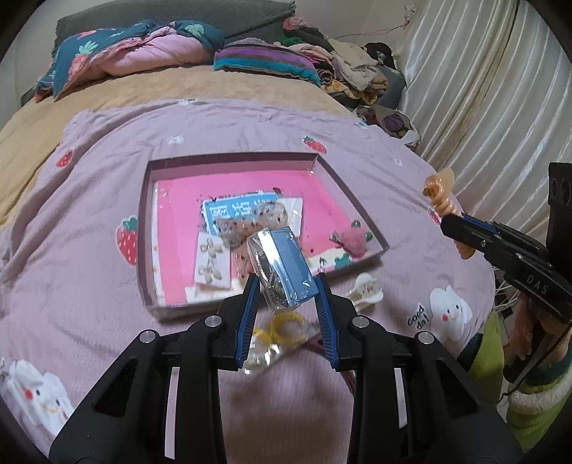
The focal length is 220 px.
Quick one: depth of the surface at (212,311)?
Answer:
That's 19.8 centimeters.
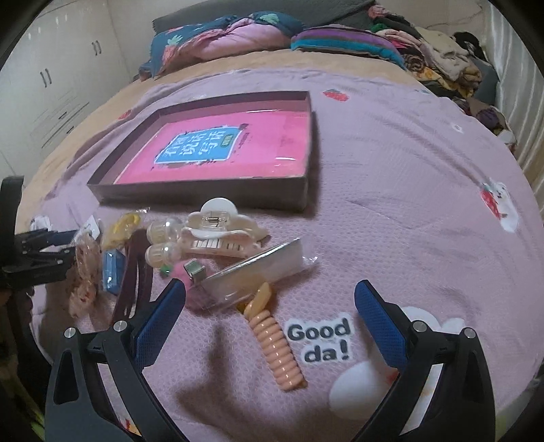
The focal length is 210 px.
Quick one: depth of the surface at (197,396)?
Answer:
That's 10.2 centimeters.
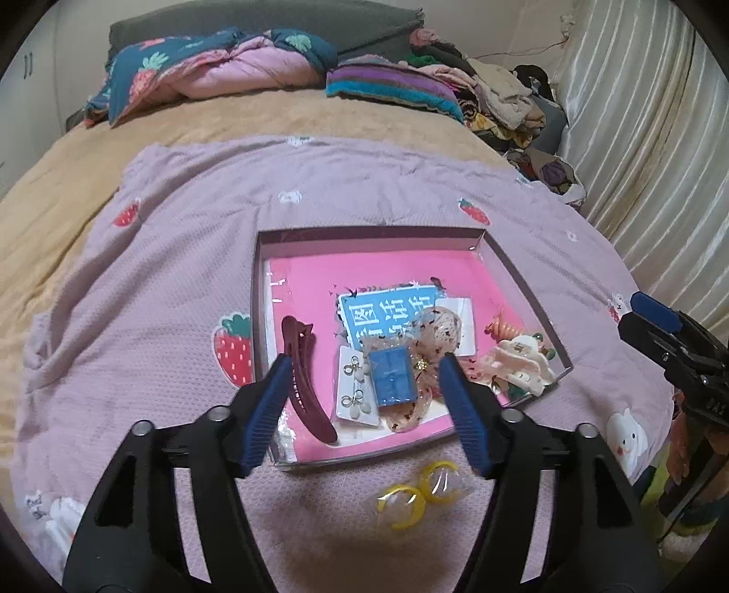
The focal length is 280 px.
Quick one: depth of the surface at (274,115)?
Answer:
That's 65.3 centimeters.
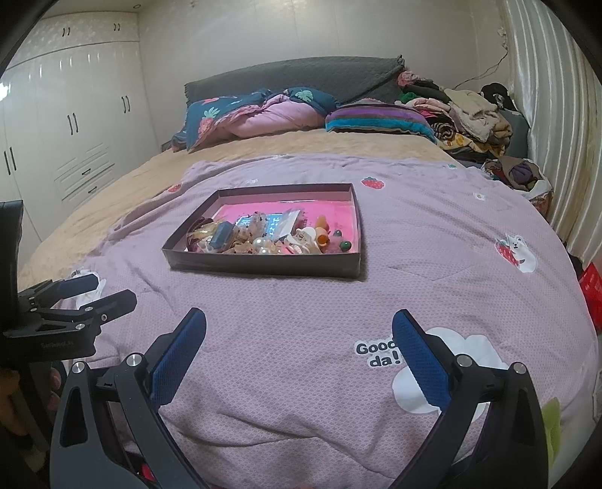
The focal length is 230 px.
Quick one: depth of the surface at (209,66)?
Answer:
That's 175.1 centimeters.
